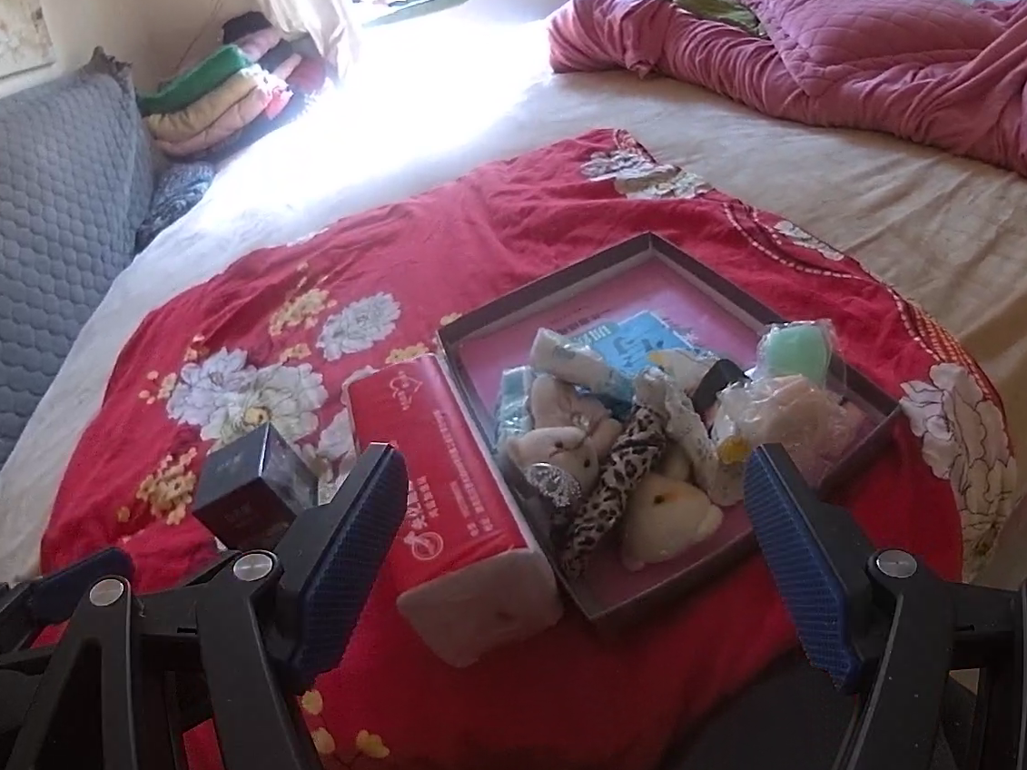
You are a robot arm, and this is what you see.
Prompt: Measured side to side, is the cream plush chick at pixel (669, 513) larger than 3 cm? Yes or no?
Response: yes

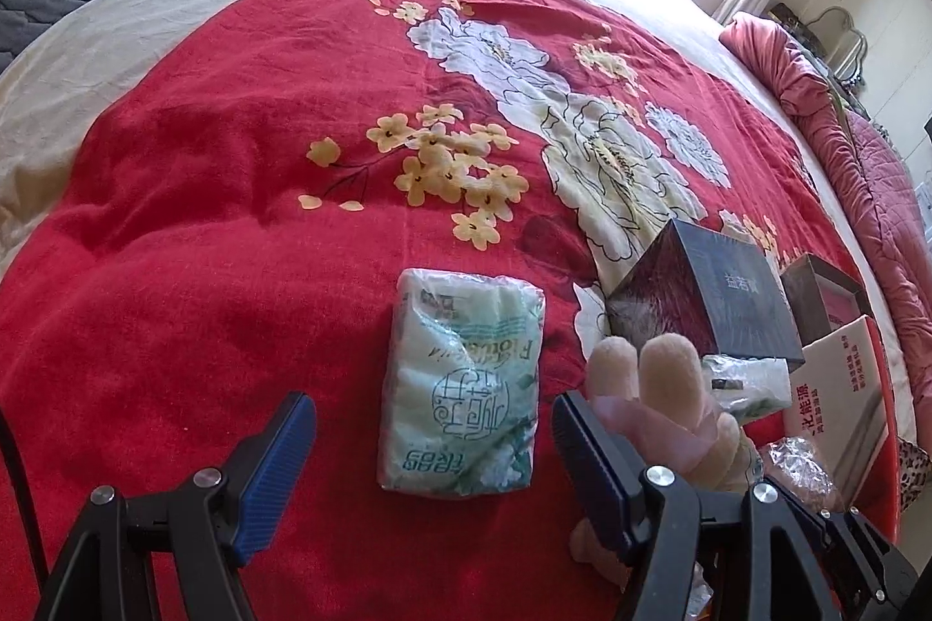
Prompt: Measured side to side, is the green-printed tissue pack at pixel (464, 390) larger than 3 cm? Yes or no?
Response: yes

